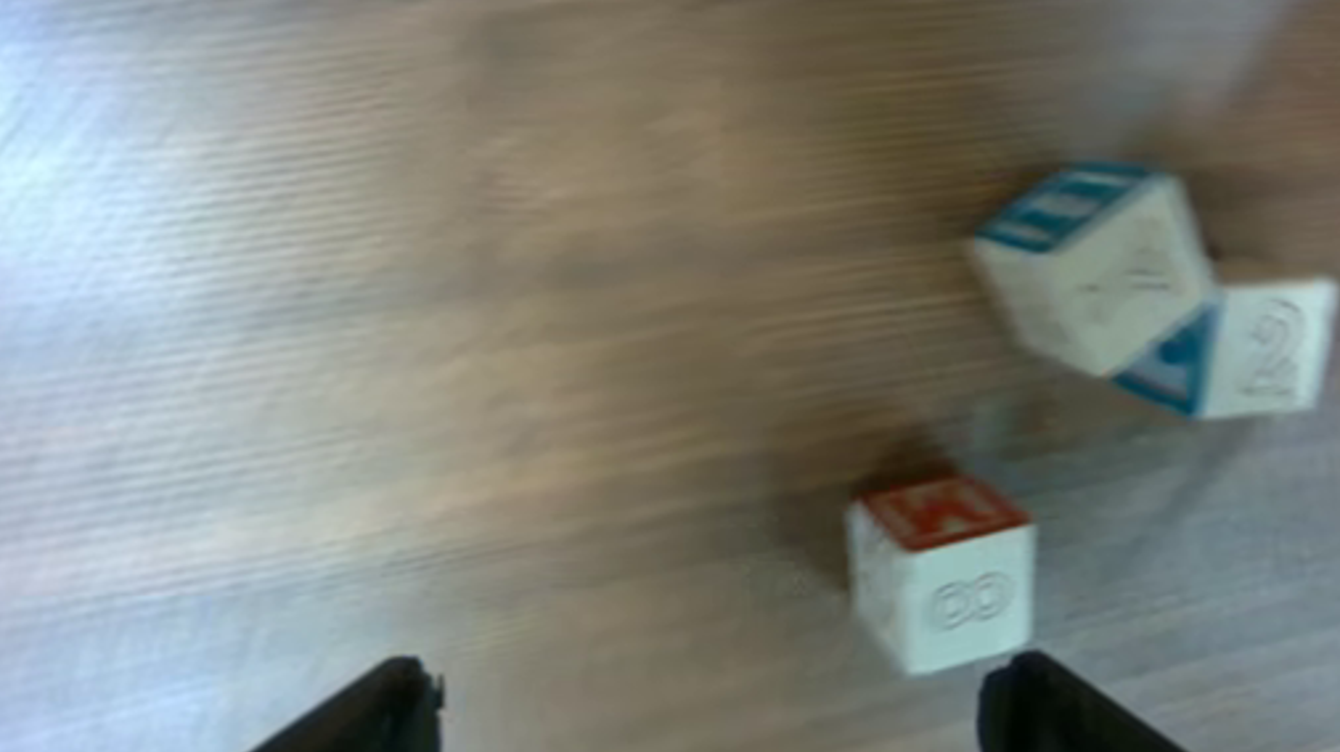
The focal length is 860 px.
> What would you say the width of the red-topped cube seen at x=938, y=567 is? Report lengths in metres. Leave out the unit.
0.044
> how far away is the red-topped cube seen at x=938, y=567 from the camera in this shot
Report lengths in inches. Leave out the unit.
7.0
